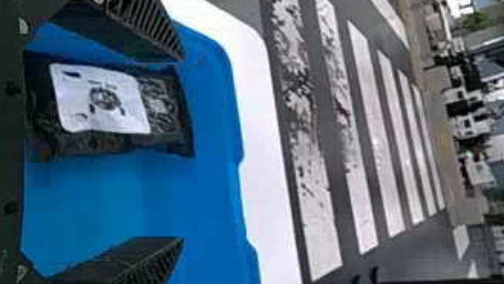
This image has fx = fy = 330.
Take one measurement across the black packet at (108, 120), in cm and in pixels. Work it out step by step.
Real size ≈ 7.4 cm
Opposite edges: (107, 64), (110, 152)
Size in pixels = √((110 − 107)² + (152 − 64)²) = 88 px
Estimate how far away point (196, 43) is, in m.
0.311
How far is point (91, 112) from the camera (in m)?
0.249
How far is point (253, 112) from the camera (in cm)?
47.9
